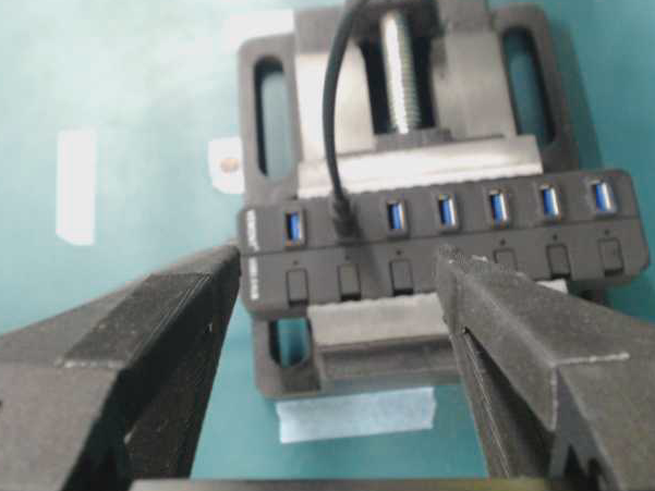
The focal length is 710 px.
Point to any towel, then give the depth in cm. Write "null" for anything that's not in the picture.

null

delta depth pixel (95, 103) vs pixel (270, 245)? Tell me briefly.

Close to 9.9 centimeters.

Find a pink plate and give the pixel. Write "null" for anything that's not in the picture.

null

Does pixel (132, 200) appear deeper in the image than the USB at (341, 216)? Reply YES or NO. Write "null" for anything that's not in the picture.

YES

